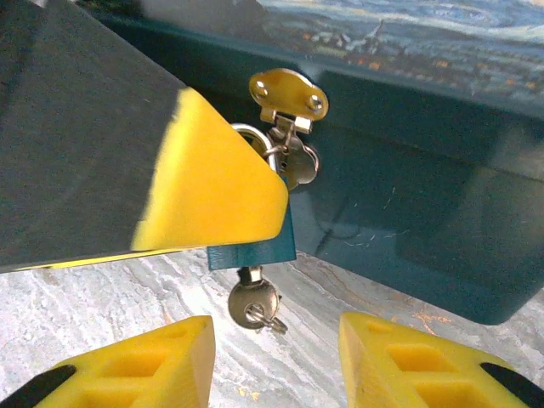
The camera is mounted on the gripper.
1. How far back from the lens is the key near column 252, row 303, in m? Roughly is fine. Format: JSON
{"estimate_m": 0.09}
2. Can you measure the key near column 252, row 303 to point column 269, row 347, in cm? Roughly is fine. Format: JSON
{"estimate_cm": 11}
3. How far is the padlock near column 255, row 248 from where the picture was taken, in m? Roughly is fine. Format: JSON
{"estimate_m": 0.09}
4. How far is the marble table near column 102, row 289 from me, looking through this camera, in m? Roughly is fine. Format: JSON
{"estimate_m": 0.21}
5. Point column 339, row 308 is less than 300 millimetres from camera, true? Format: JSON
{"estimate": true}
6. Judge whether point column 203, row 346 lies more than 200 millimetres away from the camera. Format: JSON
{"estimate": false}
